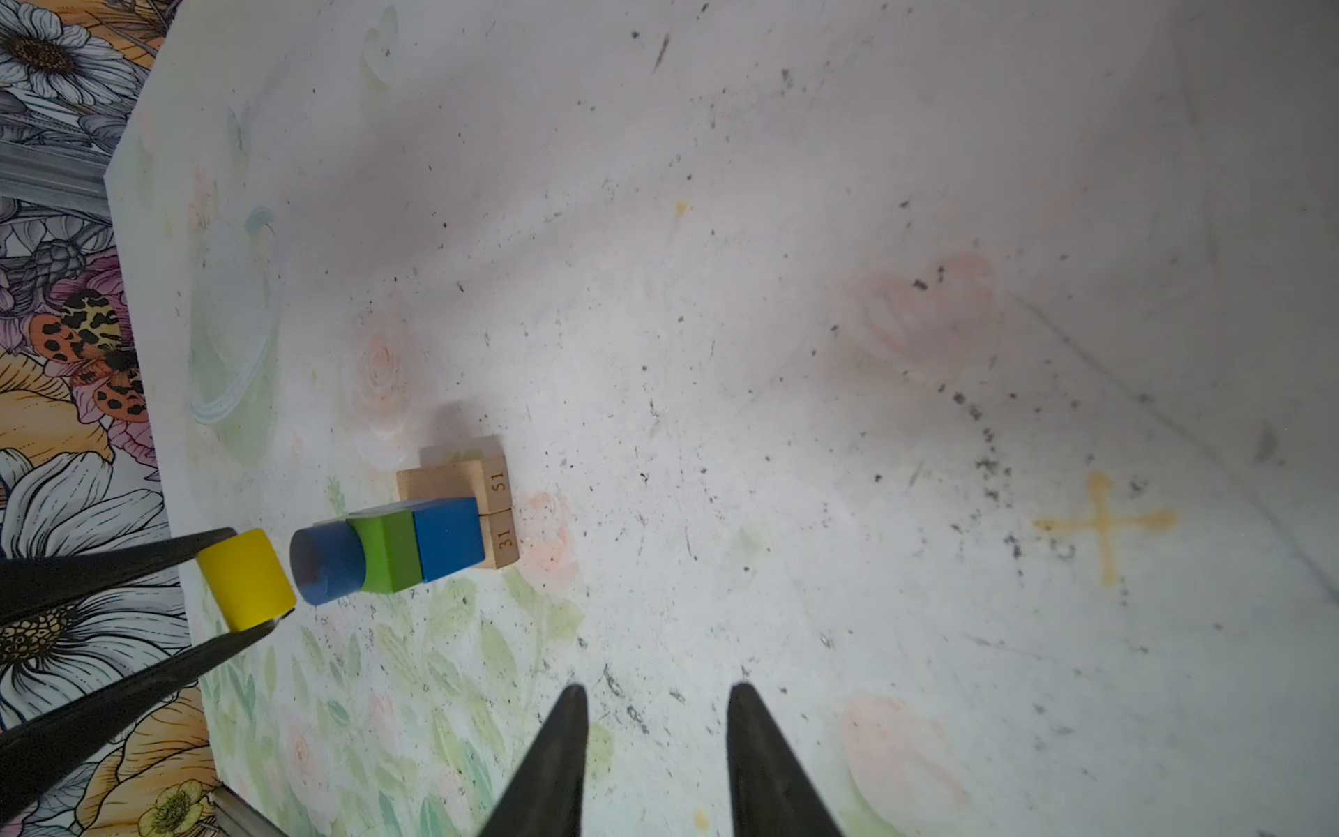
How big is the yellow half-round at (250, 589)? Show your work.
True span ≈ 2.9 cm
Edges: (228, 540), (265, 621)
Apparent span = √((265 - 228)² + (621 - 540)²) = 89 px
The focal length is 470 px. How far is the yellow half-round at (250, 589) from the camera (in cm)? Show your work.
Depth = focal length × true span / apparent span = 470 × 2.9 / 89 = 15.3 cm
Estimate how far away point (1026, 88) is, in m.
0.115
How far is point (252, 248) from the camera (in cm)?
35.9
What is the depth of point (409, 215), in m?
0.251
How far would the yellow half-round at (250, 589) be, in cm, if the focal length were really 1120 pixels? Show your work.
Depth = focal length × true span / apparent span = 1120 × 2.9 / 89 = 36.5 cm
